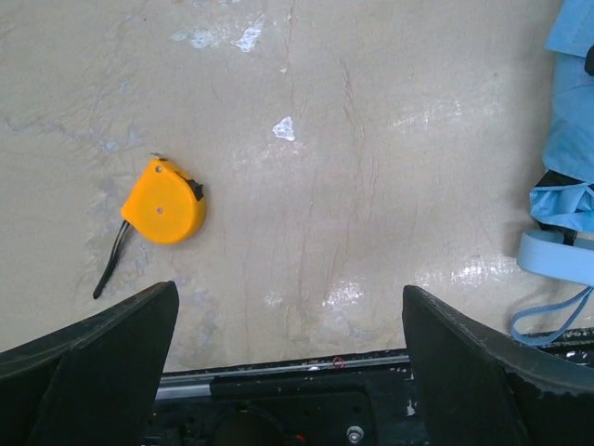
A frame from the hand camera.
Operator: Is point (103, 321) farther from the camera than point (302, 382), or is it the other way around?
Robot: In this photo, of point (103, 321) and point (302, 382), the more distant one is point (302, 382).
Operator: What distance separates point (358, 167) from the camera in millimetres?
Robot: The camera sees point (358, 167) at a depth of 291 mm.
Operator: Report the point-to-point distance between point (103, 321) and point (302, 382). Answer in millimetres.
Robot: The actual distance between point (103, 321) and point (302, 382) is close to 251 mm.
Operator: Would point (522, 324) be more than 580 mm from the camera in this shot?
Robot: no
Operator: In the actual world, point (209, 217) is how far from point (522, 324) in millimetres?
Robot: The straight-line distance between point (209, 217) and point (522, 324) is 249 mm.
Operator: Compute the depth of point (357, 281) in camera coordinates. Answer in millimetres.
Robot: Point (357, 281) sits 305 mm from the camera.
Operator: Estimate, in the real 3D scene, the distance from point (357, 281) to point (358, 167). Answer in millimetres.
Robot: From point (357, 281) to point (358, 167) it is 86 mm.
Operator: How far does point (96, 178) lie from the point of view of this shot in millimetres?
Robot: Point (96, 178) lies at roughly 334 mm from the camera.
